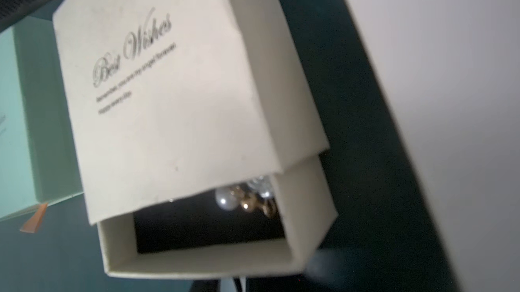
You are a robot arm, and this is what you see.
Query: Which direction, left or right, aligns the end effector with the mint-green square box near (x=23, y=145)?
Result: left
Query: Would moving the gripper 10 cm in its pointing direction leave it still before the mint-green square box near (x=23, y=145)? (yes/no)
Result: no
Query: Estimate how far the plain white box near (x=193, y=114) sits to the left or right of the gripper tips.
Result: 1.2 cm to the left
